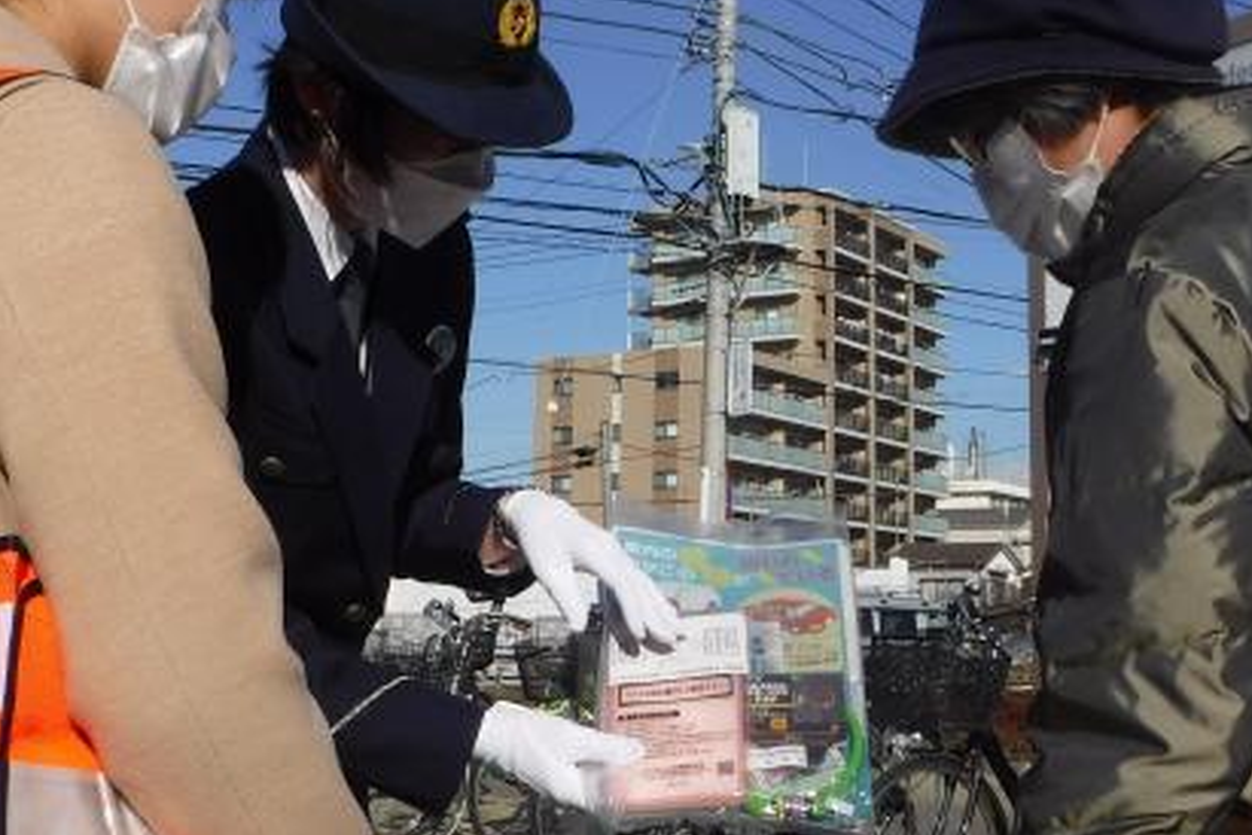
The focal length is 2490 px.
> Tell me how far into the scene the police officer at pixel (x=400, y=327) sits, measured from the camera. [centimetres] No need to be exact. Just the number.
206
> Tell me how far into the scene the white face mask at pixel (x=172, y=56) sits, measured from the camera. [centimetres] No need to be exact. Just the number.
176
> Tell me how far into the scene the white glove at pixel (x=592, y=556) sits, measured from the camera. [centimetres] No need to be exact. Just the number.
230
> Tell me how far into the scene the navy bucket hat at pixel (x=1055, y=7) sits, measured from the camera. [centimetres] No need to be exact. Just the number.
197
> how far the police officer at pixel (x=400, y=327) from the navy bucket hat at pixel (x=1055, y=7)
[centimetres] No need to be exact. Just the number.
59
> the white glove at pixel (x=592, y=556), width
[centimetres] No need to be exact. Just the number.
8
